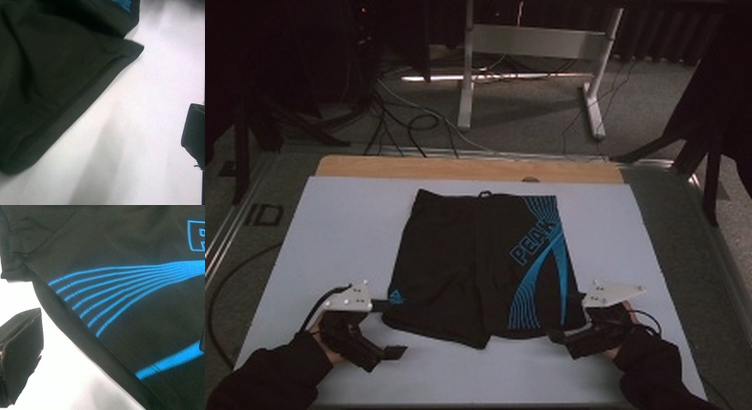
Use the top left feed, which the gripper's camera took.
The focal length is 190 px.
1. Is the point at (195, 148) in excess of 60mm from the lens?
Yes
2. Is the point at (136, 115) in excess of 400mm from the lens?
No
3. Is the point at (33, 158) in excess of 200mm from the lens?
No
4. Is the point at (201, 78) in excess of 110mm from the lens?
Yes
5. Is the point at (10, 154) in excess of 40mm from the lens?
Yes
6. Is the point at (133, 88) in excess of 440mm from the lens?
No
